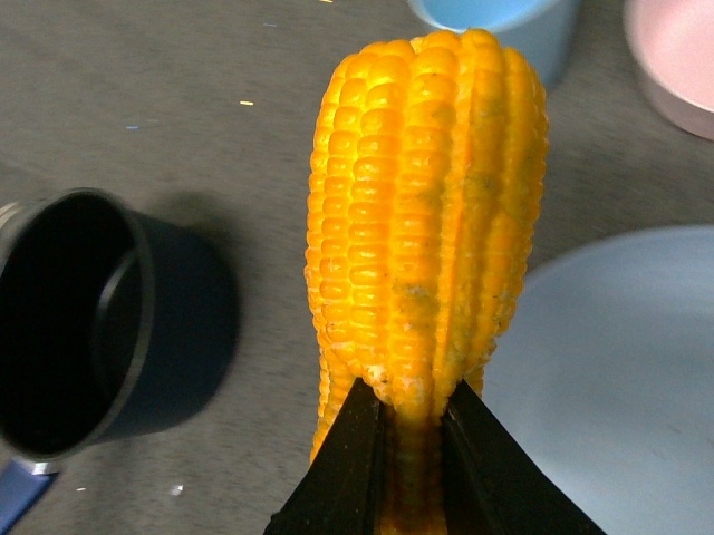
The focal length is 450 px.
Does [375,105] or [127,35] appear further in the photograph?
[127,35]

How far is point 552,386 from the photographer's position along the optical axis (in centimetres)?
21.4

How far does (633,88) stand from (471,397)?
0.222 metres

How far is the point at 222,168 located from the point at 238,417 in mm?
187

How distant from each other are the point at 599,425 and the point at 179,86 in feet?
1.313

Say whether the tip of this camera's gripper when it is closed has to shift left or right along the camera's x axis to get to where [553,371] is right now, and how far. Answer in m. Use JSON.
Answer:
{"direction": "right", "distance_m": 0.087}

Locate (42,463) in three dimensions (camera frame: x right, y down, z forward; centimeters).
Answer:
(-19.9, 12.1, 27.9)

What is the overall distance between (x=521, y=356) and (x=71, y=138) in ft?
1.538

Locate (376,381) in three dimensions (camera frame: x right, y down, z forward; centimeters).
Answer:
(0.4, 2.1, 8.4)

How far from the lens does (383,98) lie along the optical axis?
0.086 meters

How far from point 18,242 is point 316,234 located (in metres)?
0.314

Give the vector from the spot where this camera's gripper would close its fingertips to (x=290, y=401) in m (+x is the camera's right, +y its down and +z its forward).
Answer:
(-0.051, 0.060, 0.184)

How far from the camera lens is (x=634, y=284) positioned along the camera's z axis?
7.85 inches

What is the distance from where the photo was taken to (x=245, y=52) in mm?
357

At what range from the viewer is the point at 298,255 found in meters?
0.302

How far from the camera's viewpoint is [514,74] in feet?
0.280

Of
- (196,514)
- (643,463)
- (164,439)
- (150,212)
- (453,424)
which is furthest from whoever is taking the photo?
(150,212)

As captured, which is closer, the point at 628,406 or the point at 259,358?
the point at 628,406

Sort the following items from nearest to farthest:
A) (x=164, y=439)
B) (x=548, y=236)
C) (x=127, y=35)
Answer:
(x=548, y=236), (x=164, y=439), (x=127, y=35)

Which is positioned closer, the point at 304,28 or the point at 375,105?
the point at 375,105

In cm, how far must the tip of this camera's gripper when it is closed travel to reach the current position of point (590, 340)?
15.0

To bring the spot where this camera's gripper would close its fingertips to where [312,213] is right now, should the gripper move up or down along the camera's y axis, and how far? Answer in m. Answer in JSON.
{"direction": "up", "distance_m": 0.036}

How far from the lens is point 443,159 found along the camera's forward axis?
0.269ft

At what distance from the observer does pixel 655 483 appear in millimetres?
193

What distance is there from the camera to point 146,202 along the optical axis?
378 millimetres

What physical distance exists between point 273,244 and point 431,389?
244 millimetres

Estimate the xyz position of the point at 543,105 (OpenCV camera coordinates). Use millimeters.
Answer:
(38, -35, 91)
